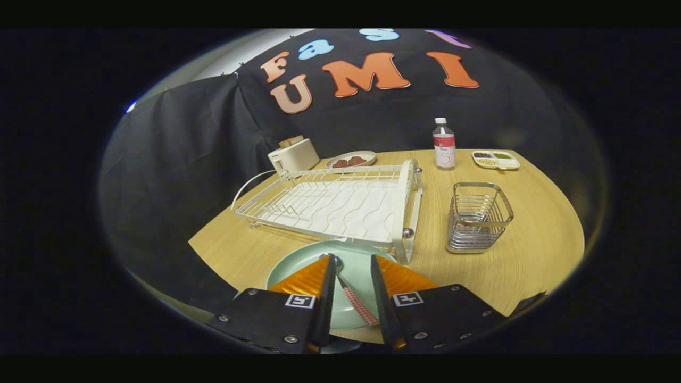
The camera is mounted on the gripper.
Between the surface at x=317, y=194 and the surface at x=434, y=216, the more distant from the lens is the surface at x=317, y=194.
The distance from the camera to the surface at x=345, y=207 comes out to 41.1 cm.
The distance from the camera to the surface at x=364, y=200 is 41.3 cm.
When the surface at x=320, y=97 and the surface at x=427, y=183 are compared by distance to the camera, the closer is the surface at x=427, y=183.
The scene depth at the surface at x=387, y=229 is 31.7 cm.
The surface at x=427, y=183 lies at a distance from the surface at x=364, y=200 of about 17.3 cm.
